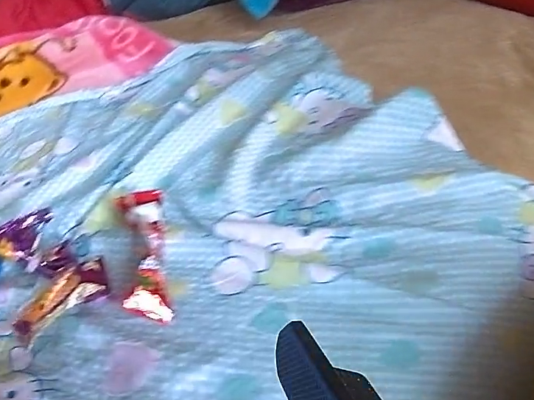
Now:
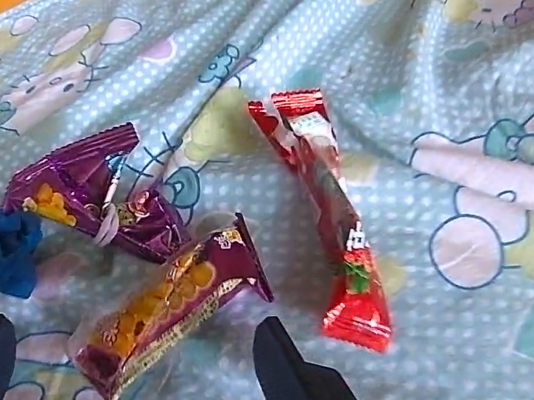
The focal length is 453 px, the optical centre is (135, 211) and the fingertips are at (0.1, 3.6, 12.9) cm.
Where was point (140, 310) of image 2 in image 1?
[42, 298]
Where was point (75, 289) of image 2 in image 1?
[15, 295]
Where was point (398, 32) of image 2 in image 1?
[234, 147]
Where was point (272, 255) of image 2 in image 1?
[119, 280]
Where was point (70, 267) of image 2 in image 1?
[14, 284]
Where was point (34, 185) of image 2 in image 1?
out of view
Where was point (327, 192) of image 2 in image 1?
[142, 244]
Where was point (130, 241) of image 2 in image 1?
[46, 269]
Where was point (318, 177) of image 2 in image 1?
[145, 238]
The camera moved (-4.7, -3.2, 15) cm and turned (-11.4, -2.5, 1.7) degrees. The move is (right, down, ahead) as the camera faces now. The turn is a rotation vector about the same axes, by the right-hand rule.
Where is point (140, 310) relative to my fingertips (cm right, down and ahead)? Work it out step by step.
Same point in image 1: (42, 298)
Lens distortion: small
With the camera's turn undone = (42, 298) rotated by (11.4, 2.5, -1.7) degrees = (65, 209)
Shift in y = 209 - 310 = -101 px
Pixels from centre = 209 - 211 = -2 px
Depth = (focal length · move down - pixels from centre · move ahead) / shift = (453 · (-3.2) - (-2) · 15) / (-101) = (-1449.6 - (-30)) / (-101) = -1419.6 / (-101) = 14.1 cm
Right of the camera = (x - centre x) · depth / focal length = (140 - 135) · 14.1 / 453 = 0.2 cm
Down from the camera = (y - centre y) · depth / focal length = (310 - 211) · 14.1 / 453 = 3.1 cm
Offset = (right, down, depth) - fingertips = (0.2, 3.1, 14.1) - (0.1, 3.6, 12.9) = (0.1, -0.5, 1.2) cm
If I closed now, would that point be between the fingertips? maybe
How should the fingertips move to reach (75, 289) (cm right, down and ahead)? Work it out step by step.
Same point in image 1: (15, 295)
Lens distortion: small
With the camera's turn undone = (15, 295) rotated by (11.4, 2.5, -1.7) degrees = (39, 207)
Shift in y = 207 - 289 = -82 px
Pixels from centre = 207 - 211 = -4 px
Depth = (focal length · move down - pixels from centre · move ahead) / shift = (453 · (-3.2) - (-4) · 15) / (-82) = (-1449.6 - (-60)) / (-82) = -1389.6 / (-82) = 16.9 cm
Right of the camera = (x - centre x) · depth / focal length = (75 - 135) · 16.9 / 453 = -2.2 cm
Down from the camera = (y - centre y) · depth / focal length = (289 - 211) · 16.9 / 453 = 2.9 cm
Offset = (right, down, depth) - fingertips = (-2.2, 2.9, 16.9) - (0.1, 3.6, 12.9) = (-2.3, -0.7, 4.0) cm
If I closed now, would that point be between the fingertips? no
